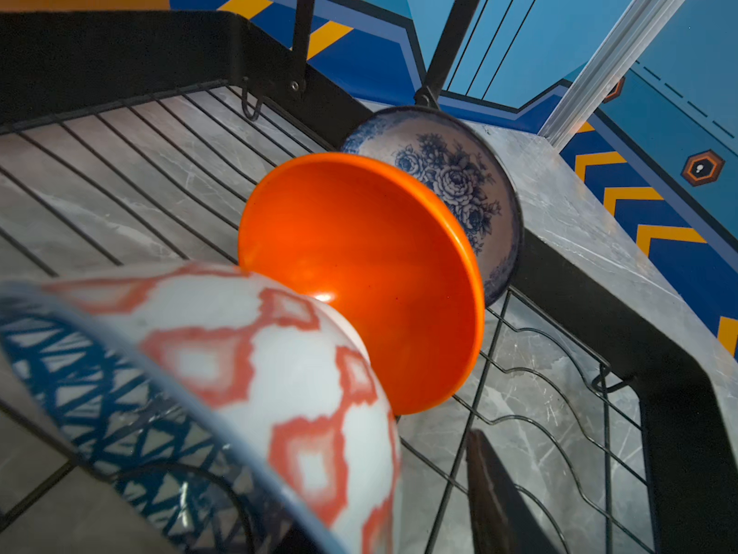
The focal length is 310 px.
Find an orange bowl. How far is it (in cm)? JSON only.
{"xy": [347, 229], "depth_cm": 13.6}
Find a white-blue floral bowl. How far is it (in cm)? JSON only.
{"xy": [411, 137], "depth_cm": 18.5}
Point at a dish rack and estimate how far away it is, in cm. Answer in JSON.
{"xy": [134, 139], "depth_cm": 20.8}
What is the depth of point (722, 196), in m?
0.433
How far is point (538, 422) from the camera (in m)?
0.214
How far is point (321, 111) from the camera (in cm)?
23.8
